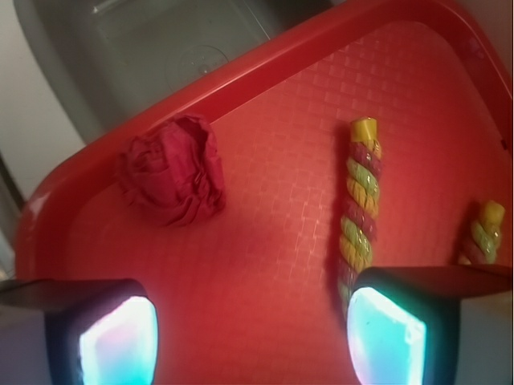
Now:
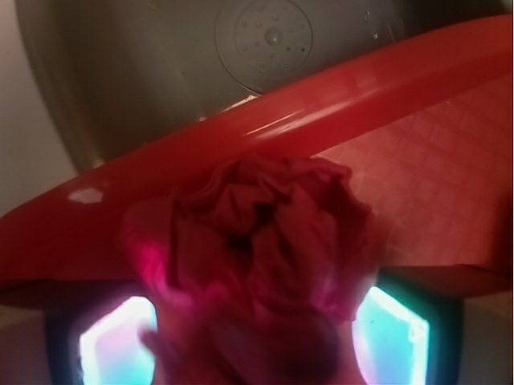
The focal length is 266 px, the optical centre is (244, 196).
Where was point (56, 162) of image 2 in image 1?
[74, 150]
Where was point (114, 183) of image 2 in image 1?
[108, 142]
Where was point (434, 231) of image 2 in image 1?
[293, 152]
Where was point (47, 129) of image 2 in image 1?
[67, 133]
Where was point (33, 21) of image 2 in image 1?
[52, 77]
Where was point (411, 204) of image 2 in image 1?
[274, 139]
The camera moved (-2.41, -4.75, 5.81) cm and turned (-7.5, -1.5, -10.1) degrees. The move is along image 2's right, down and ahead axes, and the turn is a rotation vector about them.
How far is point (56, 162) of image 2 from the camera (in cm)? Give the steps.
In image 1: (74, 150)
Lens distortion: too large to triangulate
Depth: about 7.6 cm
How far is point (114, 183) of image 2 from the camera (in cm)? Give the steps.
In image 1: (108, 142)
Lens distortion: small
Without the rotation = (108, 142) rotated by (7.5, 1.5, 10.1) degrees = (126, 82)
Shift in y = 82 - 183 = -101 px
Pixels from centre = 82 - 196 = -114 px
Depth = (focal length * move down - pixels from centre * move ahead) / shift = (266 * (-4.75) - (-114) * 5.81) / (-101) = (-1263.5 - (-662.34)) / (-101) = -601.16 / (-101) = 6.0 cm
